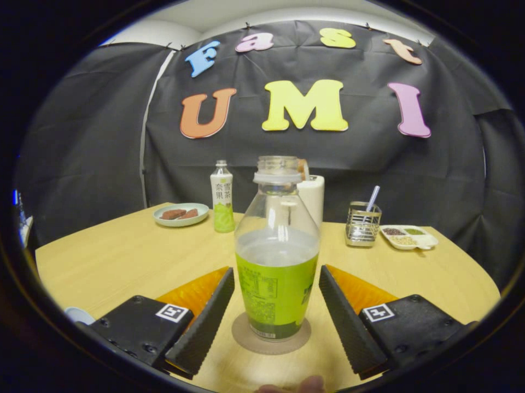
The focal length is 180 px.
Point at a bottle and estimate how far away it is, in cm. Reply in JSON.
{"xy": [277, 235], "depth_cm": 11.1}
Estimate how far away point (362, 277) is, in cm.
26.7
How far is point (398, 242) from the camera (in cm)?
35.5
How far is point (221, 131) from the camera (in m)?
0.689
